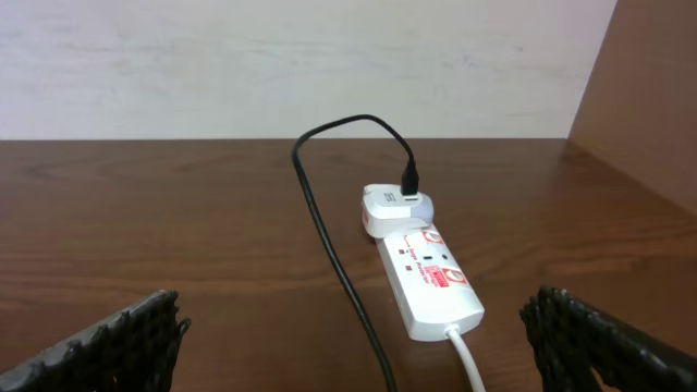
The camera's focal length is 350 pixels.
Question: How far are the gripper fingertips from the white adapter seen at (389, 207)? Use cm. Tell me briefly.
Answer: Around 25.3 centimeters to the white adapter seen at (389, 207).

